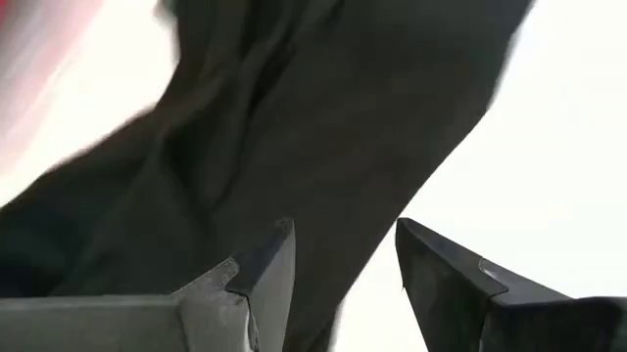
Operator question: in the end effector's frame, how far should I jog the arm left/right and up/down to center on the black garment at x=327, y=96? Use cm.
Left by 0.1 centimeters / up by 3.0 centimeters.
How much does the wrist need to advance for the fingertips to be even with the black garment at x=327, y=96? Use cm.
18.1 centimeters.
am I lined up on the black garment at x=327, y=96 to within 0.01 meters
No.
